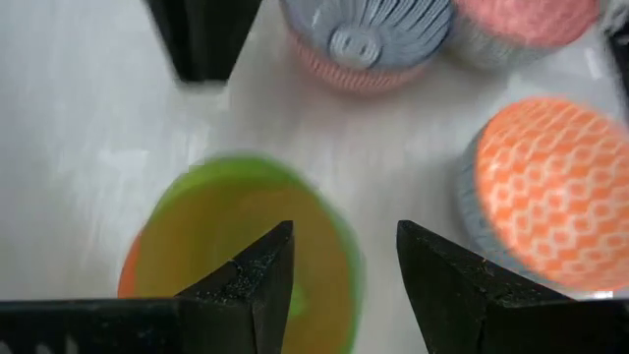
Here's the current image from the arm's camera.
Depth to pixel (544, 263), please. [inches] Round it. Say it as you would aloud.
eight inches

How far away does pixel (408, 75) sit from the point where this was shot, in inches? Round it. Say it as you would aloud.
eight inches

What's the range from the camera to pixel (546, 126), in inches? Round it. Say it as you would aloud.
nine inches

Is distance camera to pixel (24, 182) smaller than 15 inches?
yes

